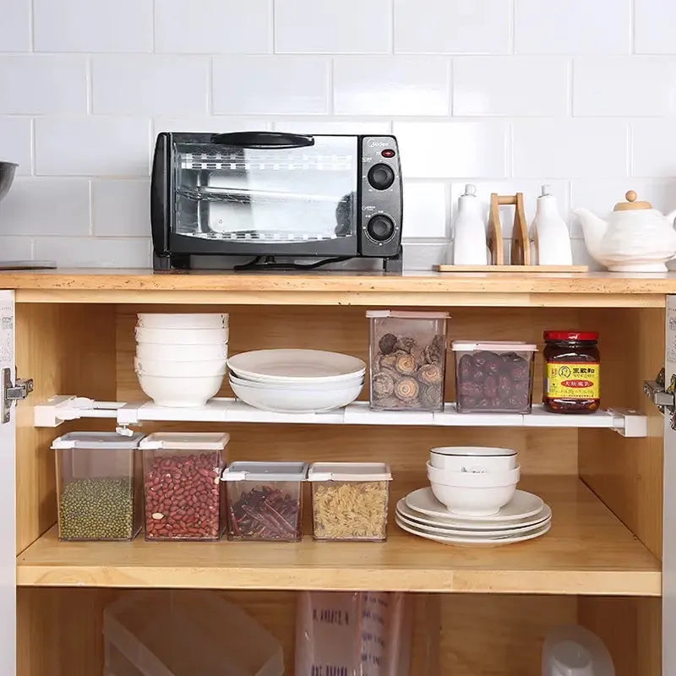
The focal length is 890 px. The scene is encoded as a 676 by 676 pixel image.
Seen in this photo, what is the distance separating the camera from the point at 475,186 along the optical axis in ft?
5.86

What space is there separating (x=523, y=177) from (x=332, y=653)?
100 cm

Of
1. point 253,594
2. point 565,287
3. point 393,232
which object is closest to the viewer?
point 565,287

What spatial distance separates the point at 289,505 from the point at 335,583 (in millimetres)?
181

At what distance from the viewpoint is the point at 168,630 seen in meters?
1.83

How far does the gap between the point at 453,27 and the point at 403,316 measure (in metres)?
0.70

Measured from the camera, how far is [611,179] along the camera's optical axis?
180 cm

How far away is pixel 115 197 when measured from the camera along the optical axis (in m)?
1.82

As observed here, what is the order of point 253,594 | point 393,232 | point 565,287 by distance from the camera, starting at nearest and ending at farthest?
point 565,287
point 393,232
point 253,594

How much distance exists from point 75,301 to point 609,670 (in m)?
1.10

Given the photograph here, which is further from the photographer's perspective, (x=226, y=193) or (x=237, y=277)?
(x=226, y=193)

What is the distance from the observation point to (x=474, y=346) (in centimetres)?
145

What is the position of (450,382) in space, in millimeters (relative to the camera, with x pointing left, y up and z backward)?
(-230, -91, -1822)

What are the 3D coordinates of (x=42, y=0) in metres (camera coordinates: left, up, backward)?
(0.60, 0.68, -1.81)

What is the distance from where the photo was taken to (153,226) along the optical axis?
61.4 inches

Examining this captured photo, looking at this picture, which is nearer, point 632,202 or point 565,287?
point 565,287

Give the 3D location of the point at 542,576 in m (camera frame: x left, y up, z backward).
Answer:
(-0.30, -0.35, -1.32)

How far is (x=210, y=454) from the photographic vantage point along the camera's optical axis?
1462mm

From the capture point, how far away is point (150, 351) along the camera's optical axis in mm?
1452

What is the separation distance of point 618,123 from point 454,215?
0.38m

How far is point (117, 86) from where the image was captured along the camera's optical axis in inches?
71.4

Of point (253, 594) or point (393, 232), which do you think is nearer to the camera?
point (393, 232)

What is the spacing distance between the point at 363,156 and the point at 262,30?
442mm
